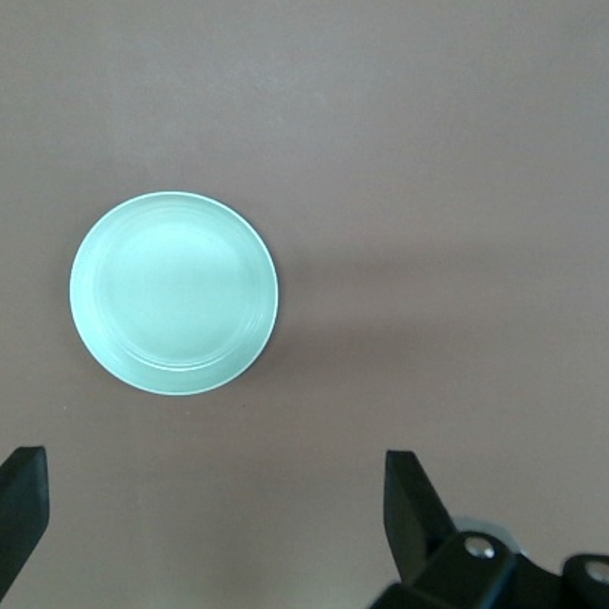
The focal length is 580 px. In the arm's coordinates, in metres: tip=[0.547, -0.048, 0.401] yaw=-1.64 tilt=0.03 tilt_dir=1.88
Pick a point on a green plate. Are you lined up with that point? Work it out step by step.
Green plate: at (176, 291)
Spot straight below the gripper: (258, 265)
Offset right in the image ≈ -0.082 m
Offset up in the image ≈ -0.027 m
Image right, in the arm's axes = (cos(yaw), sin(yaw)) = (cos(-1.64), sin(-1.64)) = (-0.069, -0.998)
Image up, in the arm's axes = (-sin(yaw), cos(yaw)) = (0.998, -0.069)
Move = offset right · image right + offset up · image up = -0.082 · (-0.069, -0.998) + (-0.027) · (0.998, -0.069) = (-0.021, 0.084) m
Goal = tip + move = (0.547, -0.048) + (-0.021, 0.084) = (0.526, 0.036) m
Length of the move = √((-0.021)² + 0.084²) = 0.087 m
Lined up (within 0.02 m)? 0.087 ≥ 0.02, so no
